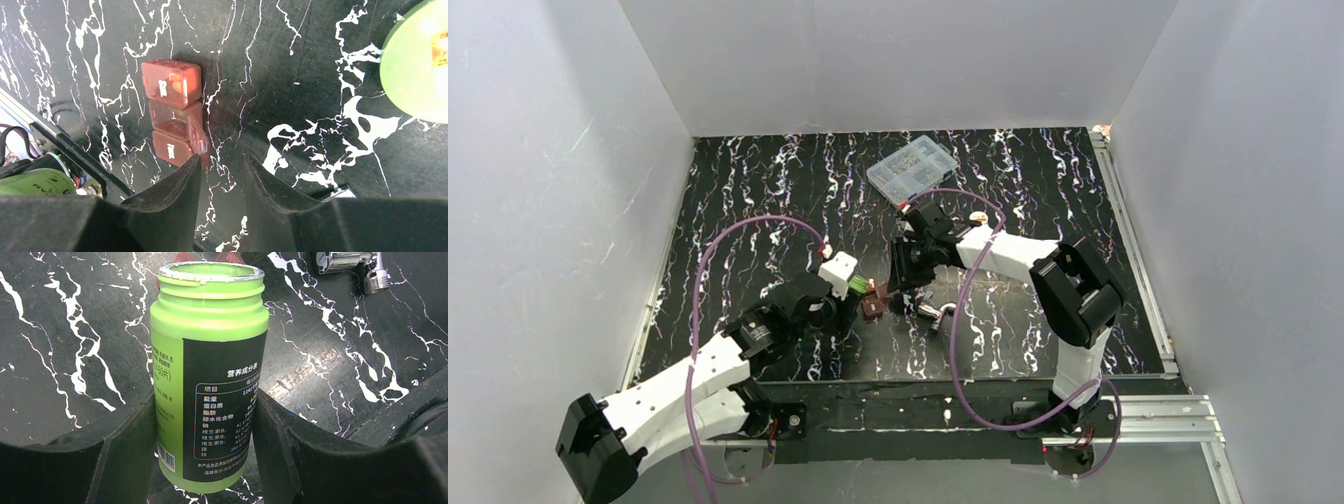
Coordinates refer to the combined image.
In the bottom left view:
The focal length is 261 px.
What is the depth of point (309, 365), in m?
0.247
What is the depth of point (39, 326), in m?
0.240
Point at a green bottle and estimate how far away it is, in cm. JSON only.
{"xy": [211, 317], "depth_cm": 8.8}
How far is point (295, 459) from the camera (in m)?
0.074
